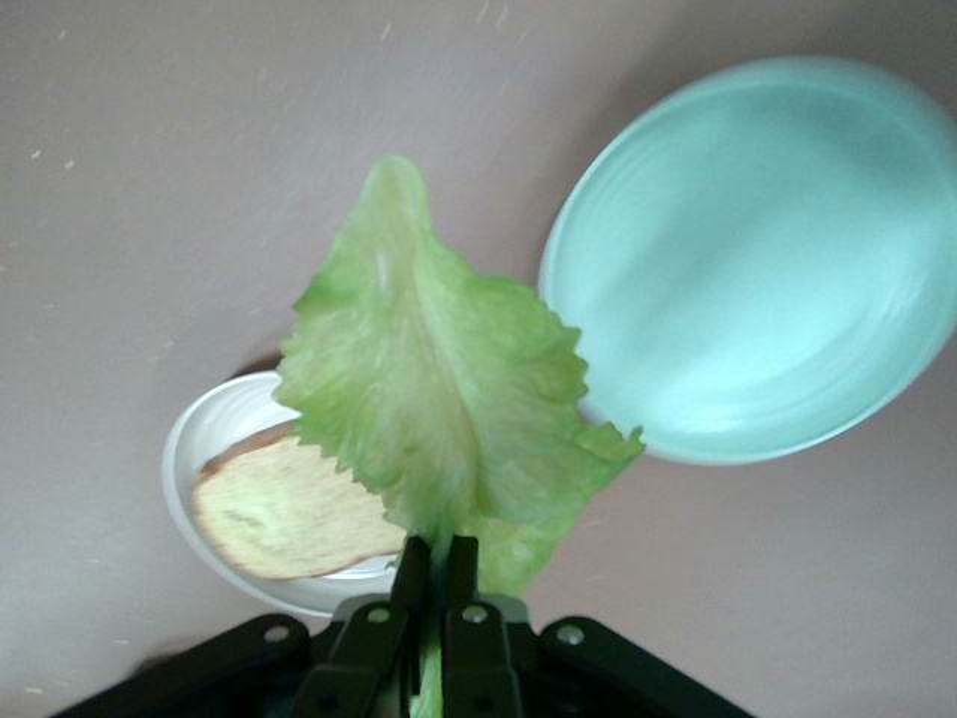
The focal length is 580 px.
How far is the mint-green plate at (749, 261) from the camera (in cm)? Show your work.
True size ≈ 20.4 cm
Opposite edges: (748, 65), (748, 461)
Size in the image = 461 - 65 = 396 px
Depth = focal length * true size / size in the image = 580 * 20.4 / 396 = 29.9 cm
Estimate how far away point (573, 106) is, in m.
0.280
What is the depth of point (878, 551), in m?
0.369
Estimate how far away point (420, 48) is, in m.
0.277
